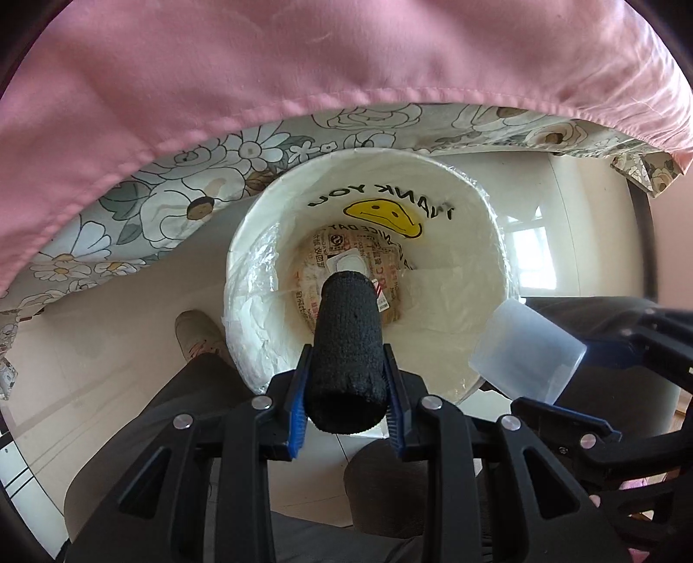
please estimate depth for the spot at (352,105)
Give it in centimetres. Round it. 9
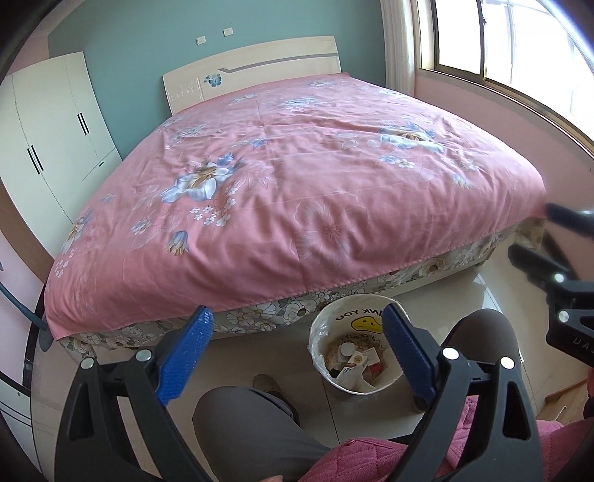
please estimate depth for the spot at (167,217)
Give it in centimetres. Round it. 44
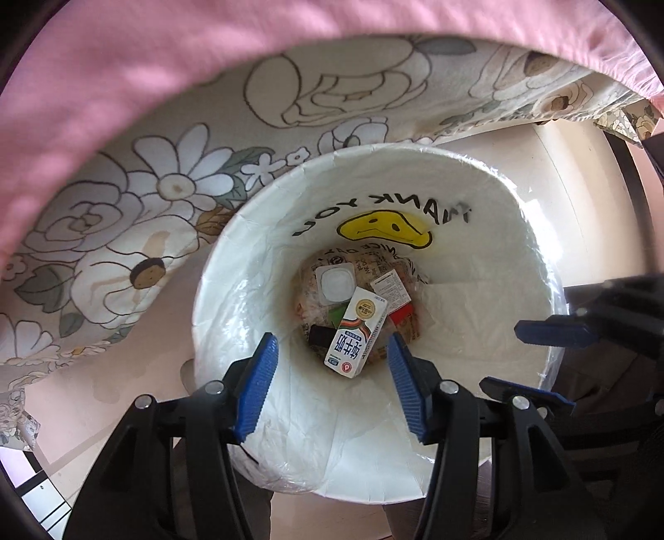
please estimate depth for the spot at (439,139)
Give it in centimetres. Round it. 16
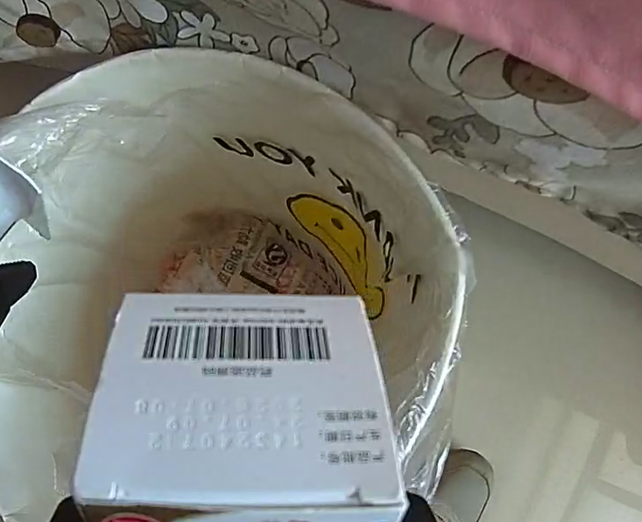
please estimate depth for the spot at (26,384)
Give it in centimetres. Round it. 26
